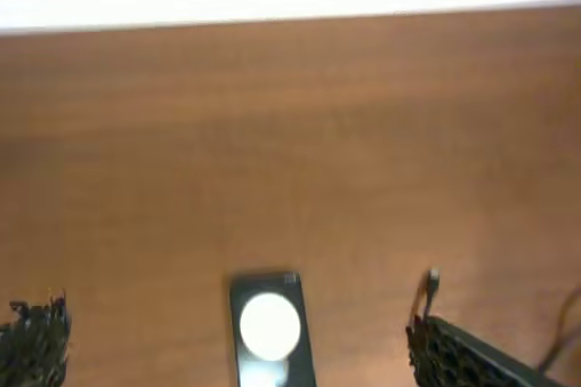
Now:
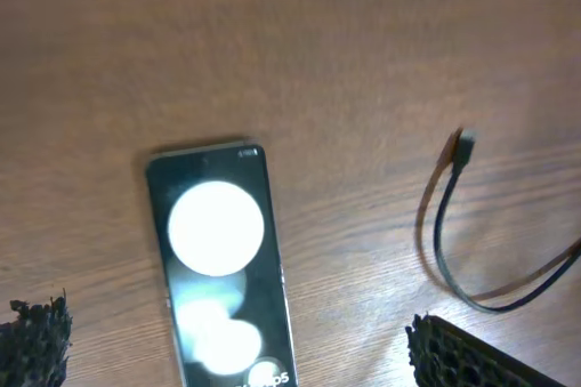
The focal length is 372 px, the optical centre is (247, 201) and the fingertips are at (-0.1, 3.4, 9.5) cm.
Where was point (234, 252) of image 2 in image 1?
[280, 343]
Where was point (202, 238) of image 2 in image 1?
[261, 330]
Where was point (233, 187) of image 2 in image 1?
[281, 298]
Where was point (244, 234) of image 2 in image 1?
[287, 331]
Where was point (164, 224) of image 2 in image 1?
[238, 319]
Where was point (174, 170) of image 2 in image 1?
[246, 285]
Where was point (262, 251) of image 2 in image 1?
[298, 345]
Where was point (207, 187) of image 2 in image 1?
[265, 297]
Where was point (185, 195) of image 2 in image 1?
[252, 301]
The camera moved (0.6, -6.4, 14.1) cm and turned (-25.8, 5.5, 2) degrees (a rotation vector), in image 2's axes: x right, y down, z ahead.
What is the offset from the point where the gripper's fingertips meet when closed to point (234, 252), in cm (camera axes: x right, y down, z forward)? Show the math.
In image 1: (280, 343)
Lens distortion: small
Without the rotation = (280, 343) rotated by (25.8, -5.5, -2) degrees = (244, 168)
Shift in y = 168 − 252 = -84 px
Pixels from centre = 168 − 201 = -33 px
Depth = (focal length × move down − pixels from centre × move ahead) / shift = (372 × (-6.4) − (-33) × 14.1) / (-84) = (-2380.8 − (-465.3)) / (-84) = -1915.5 / (-84) = 22.8 cm
Right of the camera = (x − centre x) × depth / focal length = (234 − 247) × 22.8 / 372 = -0.8 cm
Down from the camera = (y − centre y) × depth / focal length = (252 − 201) × 22.8 / 372 = 3.1 cm
Offset = (right, down, depth) − fingertips = (-0.8, 3.1, 22.8) − (-0.1, 3.4, 9.5) = (-0.7, -0.3, 13.3) cm
If I closed now, would that point be between the fingertips? no
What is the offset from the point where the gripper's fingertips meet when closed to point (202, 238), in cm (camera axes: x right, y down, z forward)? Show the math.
In image 1: (261, 330)
Lens distortion: small
Without the rotation = (261, 330) rotated by (25.8, -5.5, -2) degrees = (226, 157)
Shift in y = 157 − 238 = -81 px
Pixels from centre = 157 − 201 = -44 px
Depth = (focal length × move down − pixels from centre × move ahead) / shift = (372 × (-6.4) − (-44) × 14.1) / (-81) = (-2380.8 − (-620.4)) / (-81) = -1760.4 / (-81) = 21.7 cm
Right of the camera = (x − centre x) × depth / focal length = (202 − 247) × 21.7 / 372 = -2.6 cm
Down from the camera = (y − centre y) × depth / focal length = (238 − 201) × 21.7 / 372 = 2.2 cm
Offset = (right, down, depth) − fingertips = (-2.6, 2.2, 21.7) − (-0.1, 3.4, 9.5) = (-2.5, -1.2, 12.2) cm
If I closed now, would that point be between the fingertips? no
